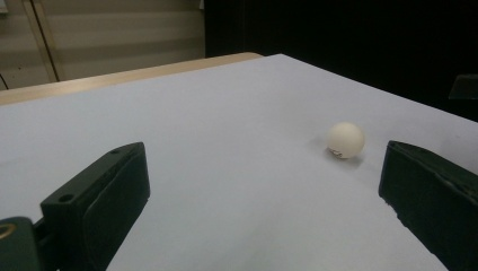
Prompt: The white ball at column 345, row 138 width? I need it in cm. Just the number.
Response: 3.8

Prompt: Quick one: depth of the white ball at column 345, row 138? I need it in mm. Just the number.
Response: 254

